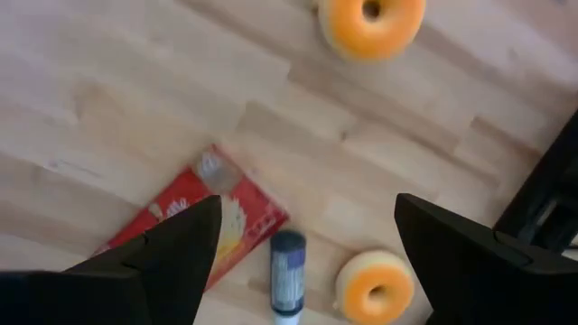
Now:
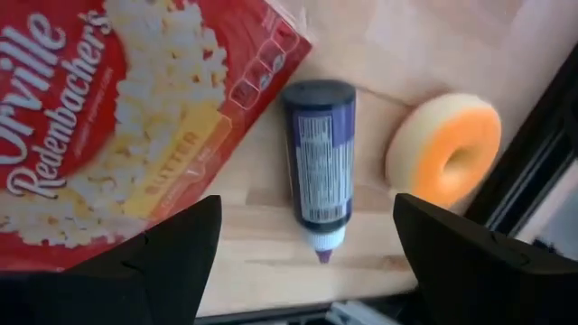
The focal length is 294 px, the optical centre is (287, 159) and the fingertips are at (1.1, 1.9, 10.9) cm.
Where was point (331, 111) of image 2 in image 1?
[289, 251]
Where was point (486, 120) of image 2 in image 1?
[397, 274]
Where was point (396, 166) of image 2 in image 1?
[339, 287]
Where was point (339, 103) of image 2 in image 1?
[294, 248]
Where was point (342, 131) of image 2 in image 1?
[294, 262]
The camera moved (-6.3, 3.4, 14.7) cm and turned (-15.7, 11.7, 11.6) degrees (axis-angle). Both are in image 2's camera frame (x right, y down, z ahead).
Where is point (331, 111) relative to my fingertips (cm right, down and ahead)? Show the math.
Match in image 1: (289, 251)
Lens distortion: small
With the camera's turn undone = (289, 251) rotated by (15.7, -11.7, -11.6) degrees = (240, 172)
Disparity in x = 240 − 331 = -91 px
Pixels from centre = 240 − 287 = -47 px
Depth = (focal length × move right − pixels from centre × move ahead) ÷ disparity = (294 × (-6.3) − (-47) × 14.7) ÷ (-91) = (-1852.2 − (-690.9)) ÷ (-91) = -1161.3 ÷ (-91) = 12.8 cm
Right of the camera = (x − centre x) × depth ÷ focal length = (331 − 287) × 12.8 ÷ 294 = 1.9 cm
Down from the camera = (y − centre y) × depth ÷ focal length = (111 − 159) × 12.8 ÷ 294 = -2.1 cm
Offset = (right, down, depth) − fingertips = (1.9, -2.1, 12.8) − (1.1, 1.9, 10.9) = (0.8, -4.0, 1.9) cm
Between the fingers? no
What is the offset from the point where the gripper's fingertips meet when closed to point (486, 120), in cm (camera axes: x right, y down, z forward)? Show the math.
Match in image 1: (397, 274)
Lens distortion: small
With the camera's turn undone = (397, 274) rotated by (15.7, -11.7, -11.6) degrees = (339, 169)
Disparity in x = 339 − 486 = -147 px
Pixels from centre = 339 − 287 = 52 px
Depth = (focal length × move right − pixels from centre × move ahead) ÷ disparity = (294 × (-6.3) − 52 × 14.7) ÷ (-147) = (-1852.2 − 764.4) ÷ (-147) = -2616.6 ÷ (-147) = 17.8 cm
Right of the camera ≈ 12.2 cm
Down from the camera ≈ -2.4 cm
Offset = (right, down, depth) − fingertips = (12.2, -2.4, 17.8) − (1.1, 1.9, 10.9) = (11.1, -4.3, 6.9) cm
Between the fingers? no
